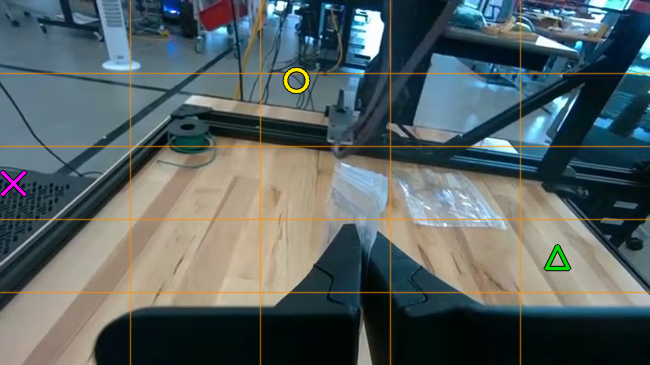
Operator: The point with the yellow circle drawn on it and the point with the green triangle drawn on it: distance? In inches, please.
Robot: About 126.5 in
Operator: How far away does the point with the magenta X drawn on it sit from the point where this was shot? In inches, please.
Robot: About 26.0 in
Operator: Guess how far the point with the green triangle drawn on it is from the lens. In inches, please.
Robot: About 18.3 in
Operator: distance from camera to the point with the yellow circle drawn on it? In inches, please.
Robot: About 133.1 in
